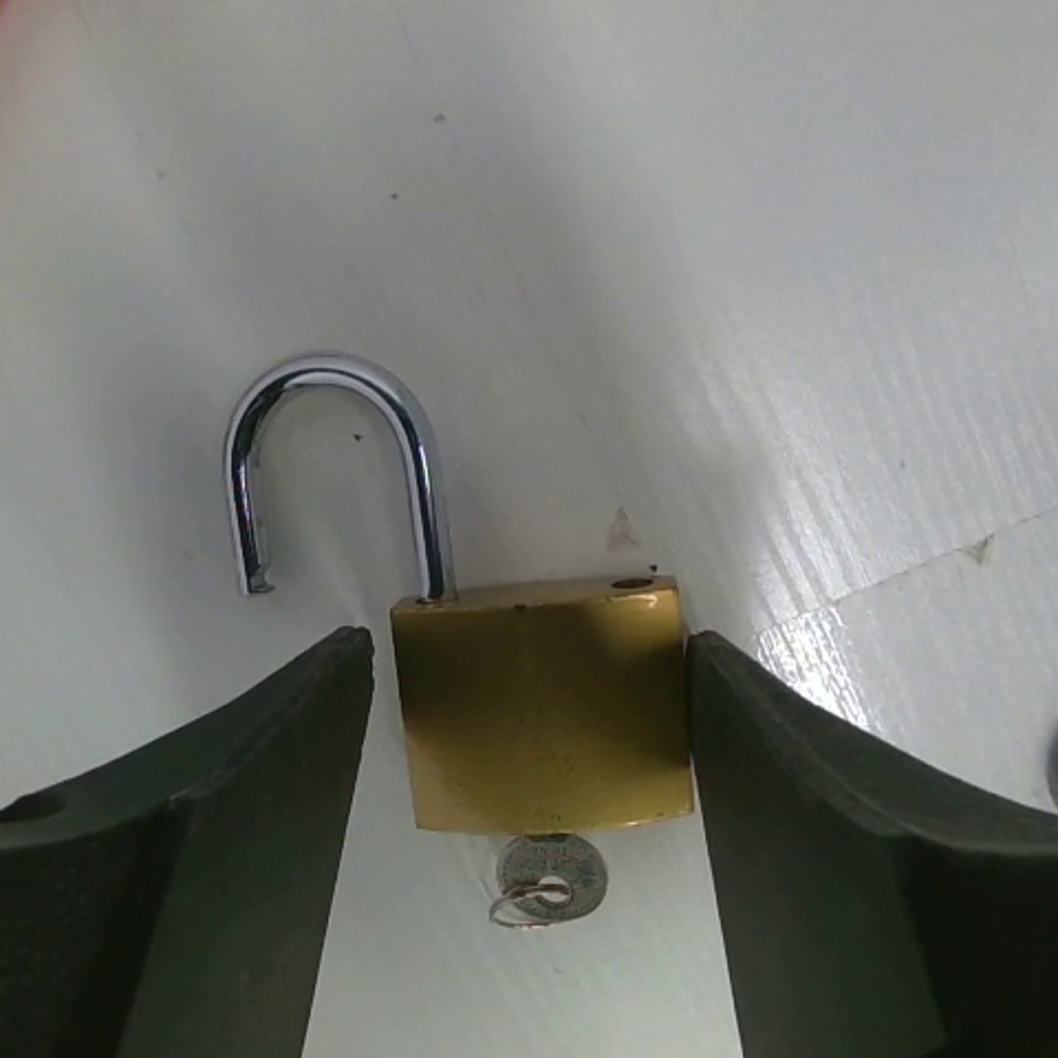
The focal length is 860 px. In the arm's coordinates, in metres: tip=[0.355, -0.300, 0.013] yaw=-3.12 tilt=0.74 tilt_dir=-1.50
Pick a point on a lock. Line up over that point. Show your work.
Lock: pixel (543, 693)
Where the gripper would land: (522, 649)
Offset right in the picture ~ 0.004 m
Offset up in the picture ~ -0.003 m
Picture right, in the arm's axes = (cos(yaw), sin(yaw)) = (cos(-3.12), sin(-3.12)) = (-1.000, -0.022)
Picture up, in the arm's axes = (-sin(yaw), cos(yaw)) = (0.022, -1.000)
Move = offset right * picture right + offset up * picture up = 0.004 * (-1.000, -0.022) + (-0.003) * (0.022, -1.000) = (-0.004, 0.003) m
Target = tip + move = (0.355, -0.300) + (-0.004, 0.003) = (0.351, -0.297) m
Distance to move = sqrt((-0.004)**2 + 0.003**2) = 0.005 m
Lined up before the move (within 0.02 m)? 0.005 < 0.02, so yes
